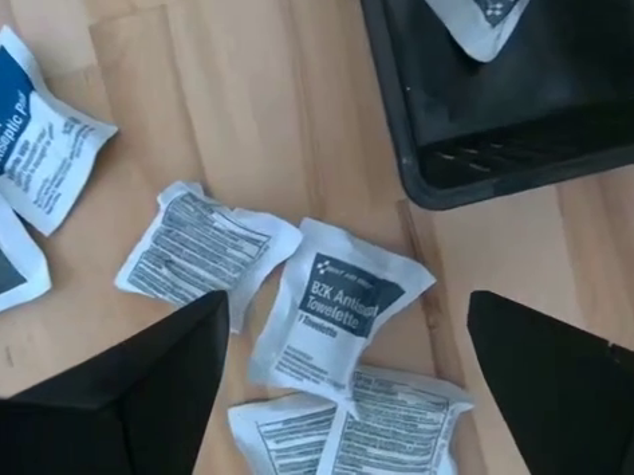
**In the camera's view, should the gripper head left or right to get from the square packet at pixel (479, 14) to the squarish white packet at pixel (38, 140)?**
left

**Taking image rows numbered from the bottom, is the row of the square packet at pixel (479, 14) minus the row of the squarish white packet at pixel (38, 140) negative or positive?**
positive

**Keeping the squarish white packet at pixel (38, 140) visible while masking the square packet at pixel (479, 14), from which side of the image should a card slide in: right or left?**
right

